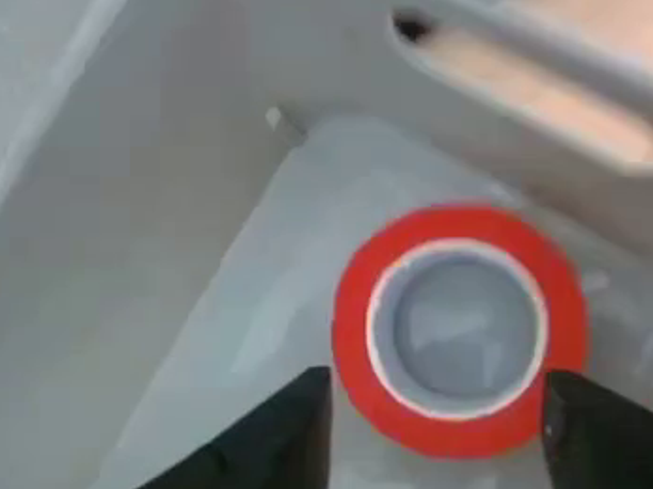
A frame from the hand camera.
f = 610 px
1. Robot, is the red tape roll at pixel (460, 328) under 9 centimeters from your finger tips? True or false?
true
